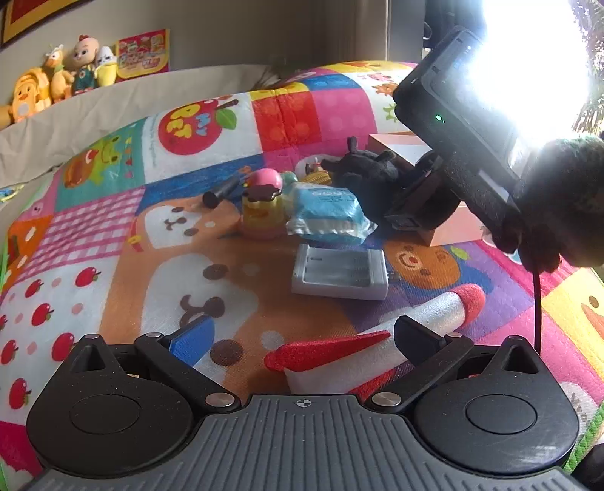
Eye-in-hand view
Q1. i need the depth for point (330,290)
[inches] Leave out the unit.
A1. 8.6

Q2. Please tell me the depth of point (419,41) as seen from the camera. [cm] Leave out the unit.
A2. 84.2

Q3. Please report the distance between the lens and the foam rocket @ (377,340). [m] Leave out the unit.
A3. 0.148

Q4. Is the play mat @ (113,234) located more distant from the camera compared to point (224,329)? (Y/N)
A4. Y

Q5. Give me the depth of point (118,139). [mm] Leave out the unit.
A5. 408

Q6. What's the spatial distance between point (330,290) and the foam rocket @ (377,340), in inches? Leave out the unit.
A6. 3.0

